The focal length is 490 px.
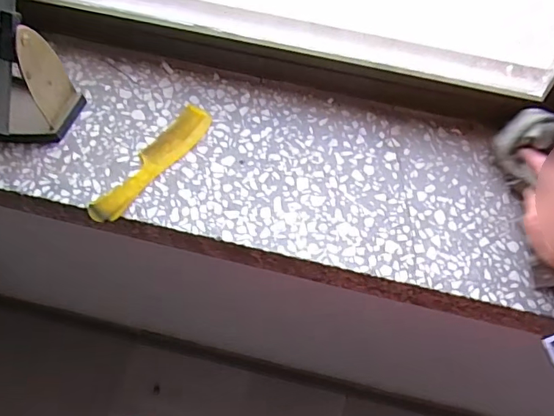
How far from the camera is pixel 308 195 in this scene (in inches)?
18.68

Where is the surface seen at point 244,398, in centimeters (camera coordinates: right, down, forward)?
(-9.7, 58.0, 150.0)

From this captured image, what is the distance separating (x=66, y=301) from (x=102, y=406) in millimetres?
301

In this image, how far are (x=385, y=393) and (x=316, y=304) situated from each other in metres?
0.287

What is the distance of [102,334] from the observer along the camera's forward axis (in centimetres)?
131.0

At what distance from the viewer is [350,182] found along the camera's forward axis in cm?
48.1

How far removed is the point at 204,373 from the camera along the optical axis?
57.65 inches

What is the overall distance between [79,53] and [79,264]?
77.9 centimetres

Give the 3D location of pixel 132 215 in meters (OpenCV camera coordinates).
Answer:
(-0.134, 0.007, 0.464)

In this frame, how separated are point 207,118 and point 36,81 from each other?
0.159 meters

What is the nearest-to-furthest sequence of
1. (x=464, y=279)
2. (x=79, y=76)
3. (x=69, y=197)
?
1. (x=464, y=279)
2. (x=69, y=197)
3. (x=79, y=76)

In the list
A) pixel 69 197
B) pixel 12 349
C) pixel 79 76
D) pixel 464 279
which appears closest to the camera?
pixel 464 279

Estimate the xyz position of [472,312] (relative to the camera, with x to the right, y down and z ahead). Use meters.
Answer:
(0.180, 0.096, 0.440)

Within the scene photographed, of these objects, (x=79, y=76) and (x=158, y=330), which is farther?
(x=158, y=330)

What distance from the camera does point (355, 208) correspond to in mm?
466

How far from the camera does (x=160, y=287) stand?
1.303 meters

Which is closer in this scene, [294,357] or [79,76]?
[79,76]

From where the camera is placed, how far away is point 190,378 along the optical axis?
1.440 metres

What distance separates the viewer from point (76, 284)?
1.243 m

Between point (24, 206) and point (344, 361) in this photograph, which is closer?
point (24, 206)

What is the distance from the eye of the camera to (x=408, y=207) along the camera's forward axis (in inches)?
18.38

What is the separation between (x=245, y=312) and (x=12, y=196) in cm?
89.6

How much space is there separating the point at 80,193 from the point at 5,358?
3.271 ft
